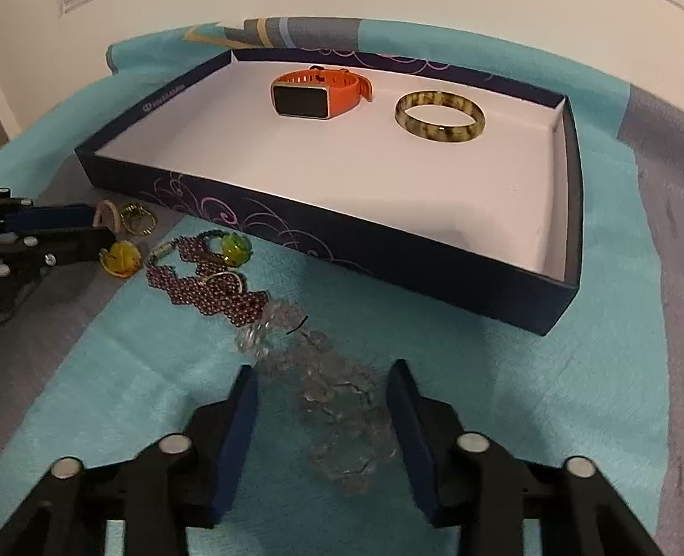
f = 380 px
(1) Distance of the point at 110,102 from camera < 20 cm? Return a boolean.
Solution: False
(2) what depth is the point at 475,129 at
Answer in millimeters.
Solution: 217 mm
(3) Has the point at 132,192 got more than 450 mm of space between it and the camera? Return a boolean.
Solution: False
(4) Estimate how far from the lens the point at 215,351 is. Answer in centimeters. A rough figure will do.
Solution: 14 cm
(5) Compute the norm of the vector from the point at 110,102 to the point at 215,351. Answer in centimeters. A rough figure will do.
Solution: 37 cm
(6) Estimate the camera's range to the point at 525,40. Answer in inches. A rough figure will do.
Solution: 10 in
